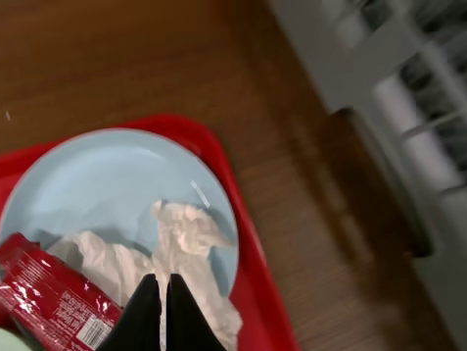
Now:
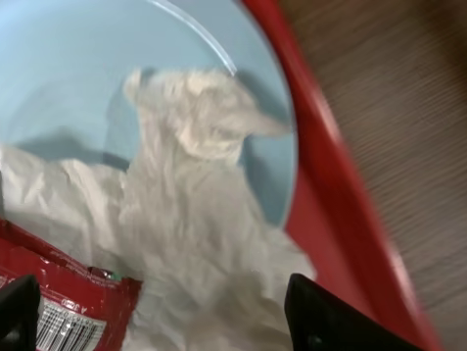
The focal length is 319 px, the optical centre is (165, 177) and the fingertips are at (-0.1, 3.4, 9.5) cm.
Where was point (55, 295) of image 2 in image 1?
[103, 317]
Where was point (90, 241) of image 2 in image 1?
[121, 292]
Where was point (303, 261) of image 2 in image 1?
[236, 315]
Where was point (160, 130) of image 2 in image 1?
[169, 235]
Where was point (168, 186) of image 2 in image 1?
[171, 266]
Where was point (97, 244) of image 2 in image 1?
[125, 294]
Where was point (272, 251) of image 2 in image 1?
[220, 306]
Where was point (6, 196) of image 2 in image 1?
[85, 260]
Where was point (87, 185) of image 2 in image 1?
[126, 260]
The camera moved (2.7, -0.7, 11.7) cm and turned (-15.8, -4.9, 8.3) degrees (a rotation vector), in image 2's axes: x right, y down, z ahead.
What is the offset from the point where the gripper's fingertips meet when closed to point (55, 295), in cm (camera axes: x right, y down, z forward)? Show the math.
Same point in image 1: (103, 317)
Lens distortion: small
With the camera's turn undone = (103, 317) rotated by (15.8, 4.9, -8.3) degrees = (148, 225)
Parallax in x = 148 − 55 = 93 px
Pixels from centre = 148 − 165 = -17 px
Depth = (focal length × move right − pixels from centre × move ahead) / parallax = (319 × 2.7 − (-17) × 11.7) / 93 = (861.3 − (-198.9)) / 93 = 1060.2 / 93 = 11.4 cm
Right of the camera = (x − centre x) × depth / focal length = (55 − 165) × 11.4 / 319 = -3.9 cm
Down from the camera = (y − centre y) × depth / focal length = (295 − 177) × 11.4 / 319 = 4.2 cm
From the fingertips = (right, down, depth) − fingertips = (-3.9, 4.2, 11.4) − (-0.1, 3.4, 9.5) = (-3.8, 0.8, 1.9) cm
Is that point where the fingertips would close? maybe
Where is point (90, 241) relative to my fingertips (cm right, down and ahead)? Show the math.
Same point in image 1: (121, 292)
Lens distortion: small
With the camera's turn undone = (121, 292) rotated by (15.8, 4.9, -8.3) degrees = (160, 202)
Parallax in x = 160 − 90 = 70 px
Pixels from centre = 160 − 165 = -5 px
Depth = (focal length × move right − pixels from centre × move ahead) / parallax = (319 × 2.7 − (-5) × 11.7) / 70 = (861.3 − (-58.5)) / 70 = 919.8 / 70 = 13.1 cm
Right of the camera = (x − centre x) × depth / focal length = (90 − 165) × 13.1 / 319 = -3.1 cm
Down from the camera = (y − centre y) × depth / focal length = (241 − 177) × 13.1 / 319 = 2.6 cm
From the fingertips = (right, down, depth) − fingertips = (-3.1, 2.6, 13.1) − (-0.1, 3.4, 9.5) = (-3.0, -0.8, 3.6) cm
Is that point where the fingertips would close? no
